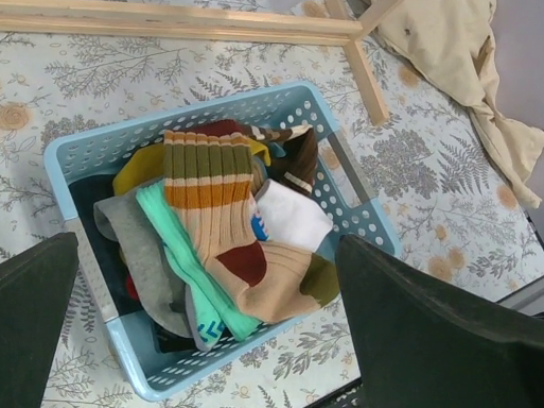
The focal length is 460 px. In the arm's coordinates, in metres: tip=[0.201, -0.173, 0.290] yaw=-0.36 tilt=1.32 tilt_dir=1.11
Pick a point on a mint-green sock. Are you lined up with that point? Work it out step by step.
Mint-green sock: at (241, 323)
Going straight down, the gripper lands at: (101, 319)
Error right in the image ≈ 0.112 m
Error up in the image ≈ 0.005 m
Image right, in the arm's axes = (cos(yaw), sin(yaw)) = (cos(-0.36), sin(-0.36)) = (0.936, -0.352)
Image up, in the arm's axes = (-sin(yaw), cos(yaw)) = (0.352, 0.936)
Move = error right · image right + error up · image up = 0.112 · (0.936, -0.352) + 0.005 · (0.352, 0.936) = (0.107, -0.035) m
Goal = tip + move = (0.201, -0.173) + (0.107, -0.035) = (0.308, -0.208) m
Distance to move = √(0.107² + (-0.035)²) = 0.113 m
Lined up (within 0.02 m)? 0.113 ≥ 0.02, so no
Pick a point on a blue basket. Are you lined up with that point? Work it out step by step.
Blue basket: at (88, 153)
Going straight down, the gripper lands at: (101, 319)
Error right in the image ≈ -0.021 m
Error up in the image ≈ 0.140 m
Image right, in the arm's axes = (cos(yaw), sin(yaw)) = (cos(-0.36), sin(-0.36)) = (0.936, -0.352)
Image up, in the arm's axes = (-sin(yaw), cos(yaw)) = (0.352, 0.936)
Move = error right · image right + error up · image up = -0.021 · (0.936, -0.352) + 0.140 · (0.352, 0.936) = (0.030, 0.138) m
Goal = tip + move = (0.201, -0.173) + (0.030, 0.138) = (0.231, -0.035) m
Distance to move = √(0.030² + 0.138²) = 0.141 m
Lined up (within 0.02 m)? 0.141 ≥ 0.02, so no
